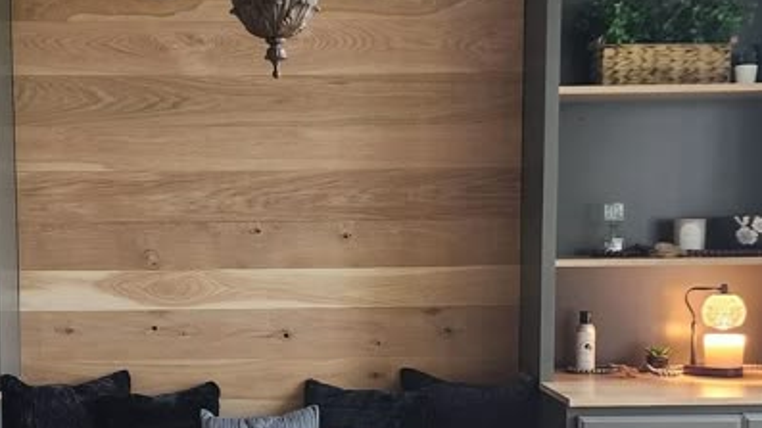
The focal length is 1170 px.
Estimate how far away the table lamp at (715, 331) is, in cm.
352.7
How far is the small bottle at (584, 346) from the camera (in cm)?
359.6
